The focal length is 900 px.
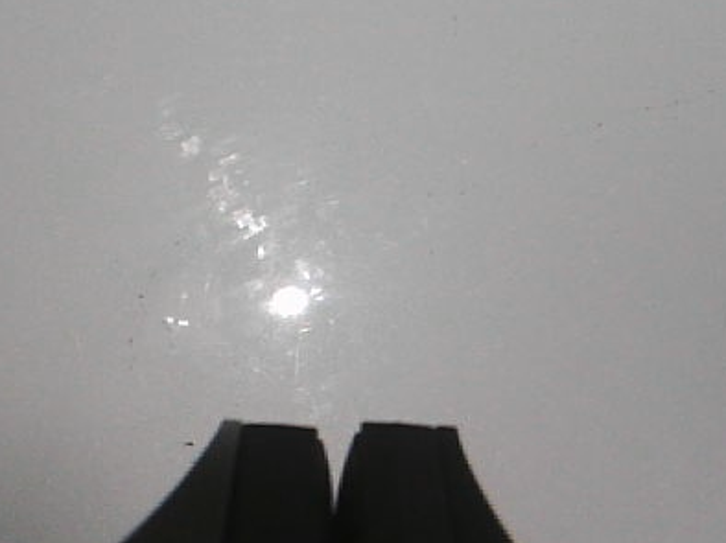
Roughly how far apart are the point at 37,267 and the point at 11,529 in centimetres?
11.2

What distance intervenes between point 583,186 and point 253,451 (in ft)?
1.050

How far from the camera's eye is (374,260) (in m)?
0.381

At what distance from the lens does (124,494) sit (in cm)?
32.8

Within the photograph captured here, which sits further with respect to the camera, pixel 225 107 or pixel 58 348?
pixel 225 107

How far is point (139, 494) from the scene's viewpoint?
1.074ft

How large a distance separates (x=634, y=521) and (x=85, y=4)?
0.359 metres

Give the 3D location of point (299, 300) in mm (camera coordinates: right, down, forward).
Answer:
(-26, 12, 371)

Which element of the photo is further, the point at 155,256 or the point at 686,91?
the point at 686,91

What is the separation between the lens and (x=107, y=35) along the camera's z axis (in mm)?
454

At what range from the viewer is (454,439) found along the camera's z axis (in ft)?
0.366

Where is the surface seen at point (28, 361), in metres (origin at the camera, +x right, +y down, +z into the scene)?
(-0.133, 0.036, 0.357)

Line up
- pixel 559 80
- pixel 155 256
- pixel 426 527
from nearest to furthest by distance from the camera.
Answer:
pixel 426 527 < pixel 155 256 < pixel 559 80

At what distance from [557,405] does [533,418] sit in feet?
0.036

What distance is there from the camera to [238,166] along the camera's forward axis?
409 mm

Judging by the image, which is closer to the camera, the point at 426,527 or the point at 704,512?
the point at 426,527

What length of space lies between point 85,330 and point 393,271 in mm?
128

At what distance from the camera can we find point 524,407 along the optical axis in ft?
1.132

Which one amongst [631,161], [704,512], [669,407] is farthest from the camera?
[631,161]

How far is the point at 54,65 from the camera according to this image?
1.456 feet

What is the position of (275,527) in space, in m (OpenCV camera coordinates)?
(-0.009, 0.026, 0.091)

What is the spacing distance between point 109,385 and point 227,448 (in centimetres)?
26.1

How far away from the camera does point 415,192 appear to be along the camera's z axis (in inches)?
15.76
